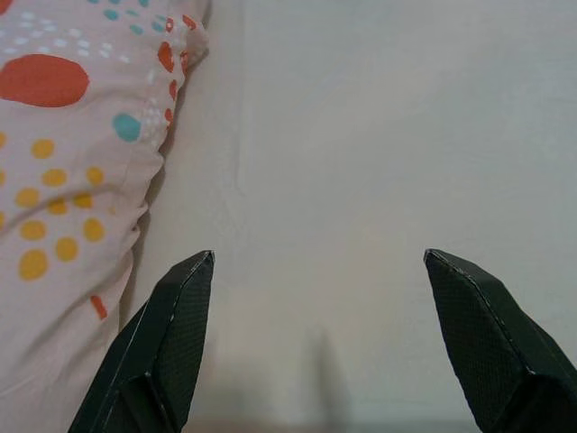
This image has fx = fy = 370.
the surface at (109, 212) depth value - 9.6 inches
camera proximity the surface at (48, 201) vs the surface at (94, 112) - the surface at (48, 201)
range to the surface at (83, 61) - 10.9 inches
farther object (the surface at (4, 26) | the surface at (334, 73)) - the surface at (334, 73)
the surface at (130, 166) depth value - 10.6 inches
